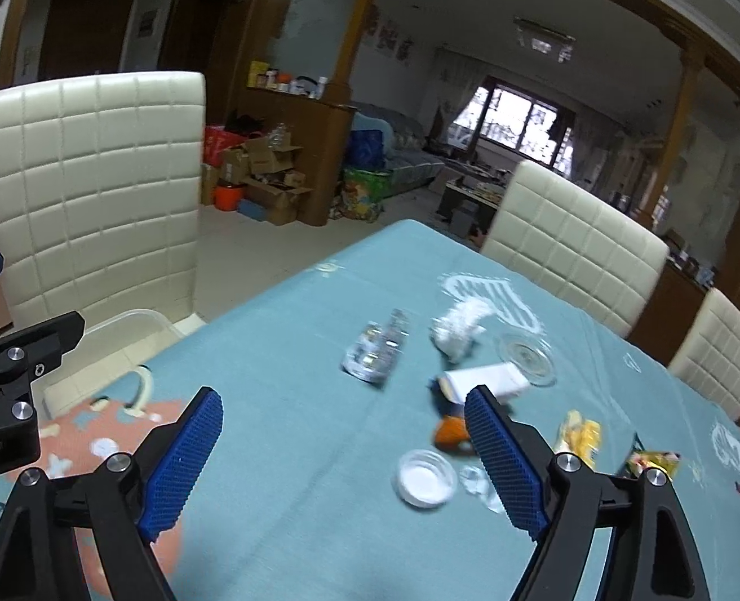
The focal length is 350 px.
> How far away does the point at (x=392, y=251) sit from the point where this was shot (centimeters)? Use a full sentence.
The range from the camera to the point at (x=392, y=251) is 49.6 centimeters.
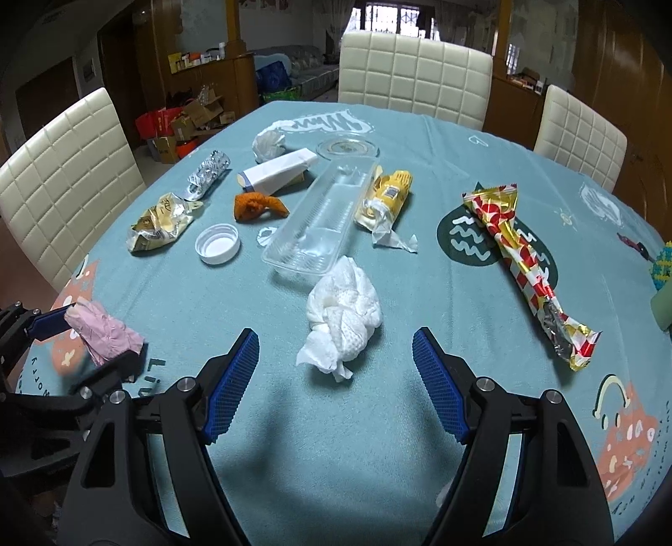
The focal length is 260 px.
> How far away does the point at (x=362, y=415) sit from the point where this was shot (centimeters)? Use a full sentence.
The range from the camera to the point at (x=362, y=415) is 13.1 centimeters.
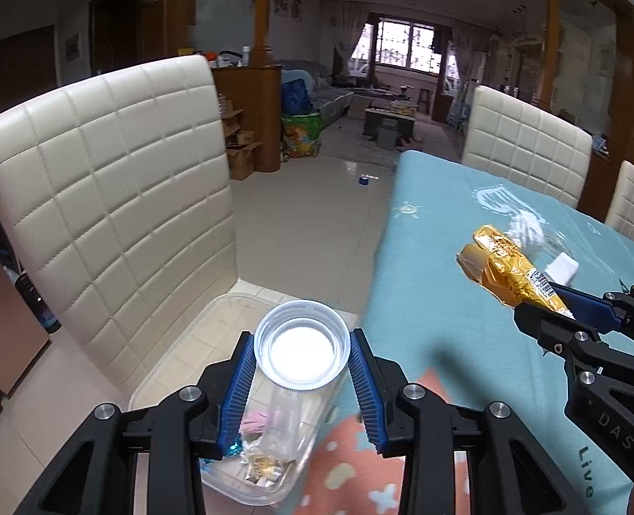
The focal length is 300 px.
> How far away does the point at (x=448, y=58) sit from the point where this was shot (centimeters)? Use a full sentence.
The range from the camera to the point at (x=448, y=58) is 416.1 centimeters.
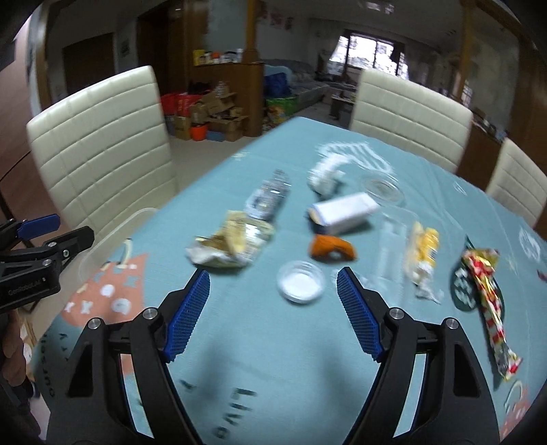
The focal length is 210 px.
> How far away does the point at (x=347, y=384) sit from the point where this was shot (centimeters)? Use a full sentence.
The range from the camera to the point at (x=347, y=384) is 12.4 centimeters.
